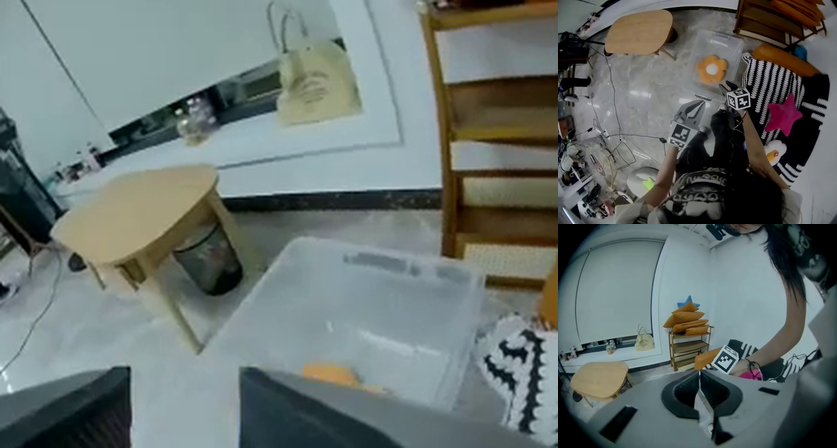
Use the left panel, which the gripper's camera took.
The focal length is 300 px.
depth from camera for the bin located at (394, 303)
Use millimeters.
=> about 664 mm
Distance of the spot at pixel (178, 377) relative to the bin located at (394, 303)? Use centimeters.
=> about 68.4 cm
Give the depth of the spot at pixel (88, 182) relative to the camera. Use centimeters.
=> about 198.2 cm
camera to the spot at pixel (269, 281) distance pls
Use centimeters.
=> about 68.1 cm
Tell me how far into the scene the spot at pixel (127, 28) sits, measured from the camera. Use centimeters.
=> about 113.4 cm
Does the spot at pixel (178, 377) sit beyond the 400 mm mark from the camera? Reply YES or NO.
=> YES
